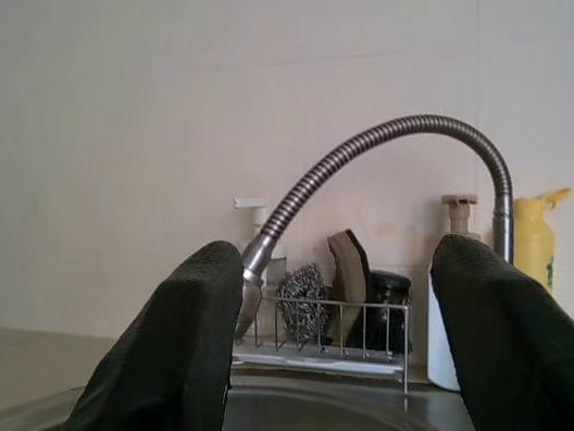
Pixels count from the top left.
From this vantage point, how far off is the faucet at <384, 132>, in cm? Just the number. 34.3
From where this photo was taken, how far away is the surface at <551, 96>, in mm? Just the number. 453
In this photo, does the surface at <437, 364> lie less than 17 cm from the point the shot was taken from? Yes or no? No.
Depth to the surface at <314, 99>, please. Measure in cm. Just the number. 53.4
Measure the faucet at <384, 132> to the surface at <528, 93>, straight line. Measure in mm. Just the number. 224
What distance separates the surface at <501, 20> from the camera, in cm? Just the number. 47.1
